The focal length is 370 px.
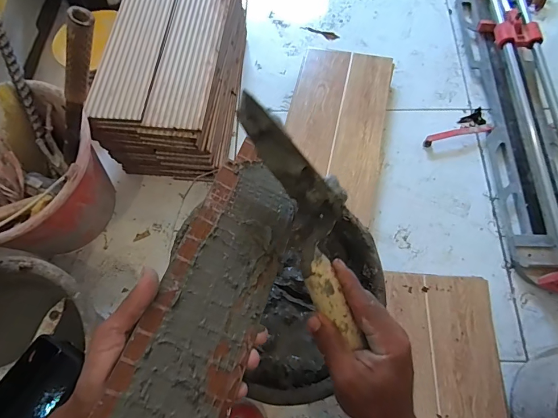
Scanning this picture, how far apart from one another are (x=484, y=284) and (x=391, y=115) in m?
0.38

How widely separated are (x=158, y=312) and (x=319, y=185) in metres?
0.17

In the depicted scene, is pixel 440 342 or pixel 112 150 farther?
pixel 112 150

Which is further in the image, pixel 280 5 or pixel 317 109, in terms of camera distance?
pixel 280 5

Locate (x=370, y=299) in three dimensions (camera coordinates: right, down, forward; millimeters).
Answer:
(85, 84, 345)

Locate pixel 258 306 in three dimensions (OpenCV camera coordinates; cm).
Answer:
(-2.0, 9.3, 35.5)

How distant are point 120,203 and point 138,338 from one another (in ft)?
1.65

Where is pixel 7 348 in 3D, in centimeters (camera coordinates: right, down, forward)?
(-41.6, 21.5, 56.7)

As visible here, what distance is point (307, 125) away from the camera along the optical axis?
2.427ft

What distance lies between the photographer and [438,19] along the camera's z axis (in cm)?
90.5

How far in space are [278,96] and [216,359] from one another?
63.2 centimetres

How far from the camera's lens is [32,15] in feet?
2.86

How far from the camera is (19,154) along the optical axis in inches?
24.00

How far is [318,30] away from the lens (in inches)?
35.56

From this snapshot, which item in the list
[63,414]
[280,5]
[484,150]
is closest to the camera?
[63,414]

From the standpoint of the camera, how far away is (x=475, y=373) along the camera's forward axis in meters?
0.57

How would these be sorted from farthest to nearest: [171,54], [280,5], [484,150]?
[280,5]
[484,150]
[171,54]

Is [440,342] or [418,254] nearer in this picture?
[440,342]

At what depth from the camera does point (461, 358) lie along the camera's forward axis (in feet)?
1.89

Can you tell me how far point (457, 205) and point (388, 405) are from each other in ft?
1.61

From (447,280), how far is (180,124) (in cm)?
51.4

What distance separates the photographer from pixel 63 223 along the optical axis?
0.58 m

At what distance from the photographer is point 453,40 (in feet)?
2.85
